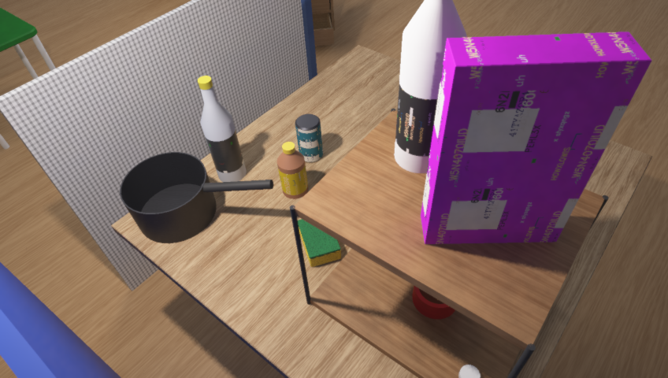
I'm checking: the can at pixel (309, 137) further than 250 cm from the camera? (yes/no)
Answer: no
Tell me the distance from the viewpoint to the bottle at pixel (220, 135).
Answer: about 111.0 cm
Is the spot at pixel (224, 158) nearer the camera than the box at pixel (523, 131), or is it the reverse?
Answer: the box at pixel (523, 131)
From the viewpoint of this shot, is the spot at pixel (213, 90) under 50 cm away? (yes/no)
Answer: no
what depth is the spot at pixel (319, 157) at
Answer: about 126.7 cm
